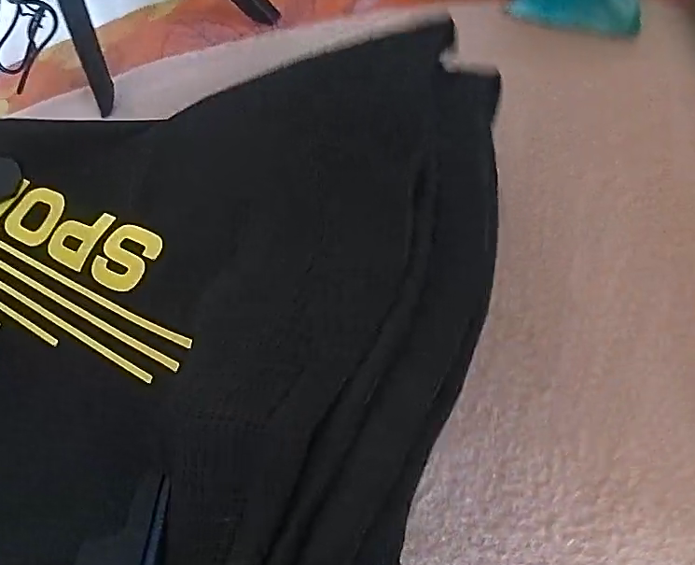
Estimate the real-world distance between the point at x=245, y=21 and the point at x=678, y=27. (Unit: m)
0.218
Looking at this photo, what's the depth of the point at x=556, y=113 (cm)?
17.4
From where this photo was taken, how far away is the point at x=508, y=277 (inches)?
5.6
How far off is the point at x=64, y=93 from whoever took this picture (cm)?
31.2
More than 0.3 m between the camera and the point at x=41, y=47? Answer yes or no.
Yes
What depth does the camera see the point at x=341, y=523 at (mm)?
95
